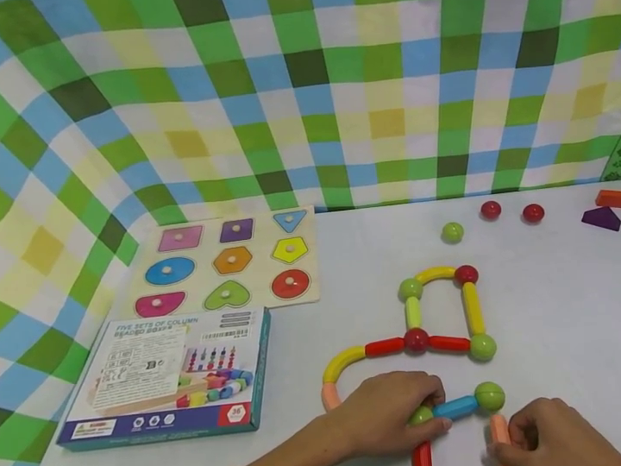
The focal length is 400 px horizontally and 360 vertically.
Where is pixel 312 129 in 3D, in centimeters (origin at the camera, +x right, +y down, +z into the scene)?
(0.3, -17.7, 62.8)

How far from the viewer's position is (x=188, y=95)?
0.591 metres

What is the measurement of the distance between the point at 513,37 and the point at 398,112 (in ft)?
0.610

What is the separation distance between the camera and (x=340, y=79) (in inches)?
21.74

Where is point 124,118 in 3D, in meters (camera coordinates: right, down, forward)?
(-0.265, -0.185, 0.635)

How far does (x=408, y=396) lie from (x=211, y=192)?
0.505 m

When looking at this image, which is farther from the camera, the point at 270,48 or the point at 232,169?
the point at 232,169

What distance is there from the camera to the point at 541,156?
0.622 metres

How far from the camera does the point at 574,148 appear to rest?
23.96 inches

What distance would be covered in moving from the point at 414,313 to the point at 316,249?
0.690 feet

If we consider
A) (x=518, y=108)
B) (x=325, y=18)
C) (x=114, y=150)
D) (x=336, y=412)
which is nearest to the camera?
(x=336, y=412)

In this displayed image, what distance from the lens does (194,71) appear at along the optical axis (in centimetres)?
55.7

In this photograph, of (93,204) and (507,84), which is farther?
(93,204)

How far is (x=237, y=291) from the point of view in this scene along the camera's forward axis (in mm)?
663

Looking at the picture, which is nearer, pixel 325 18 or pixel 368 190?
pixel 325 18

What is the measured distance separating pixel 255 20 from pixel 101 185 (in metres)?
0.372

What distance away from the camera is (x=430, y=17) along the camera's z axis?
1.505 ft

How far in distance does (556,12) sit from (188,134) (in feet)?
1.775

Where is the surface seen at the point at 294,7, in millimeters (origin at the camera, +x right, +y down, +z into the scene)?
(-19, -300, 481)

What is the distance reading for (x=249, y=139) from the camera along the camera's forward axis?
648 mm

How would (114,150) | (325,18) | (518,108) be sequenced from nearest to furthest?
(325,18)
(518,108)
(114,150)

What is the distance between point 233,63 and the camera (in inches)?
21.49

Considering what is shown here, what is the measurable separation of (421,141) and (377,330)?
0.326 meters
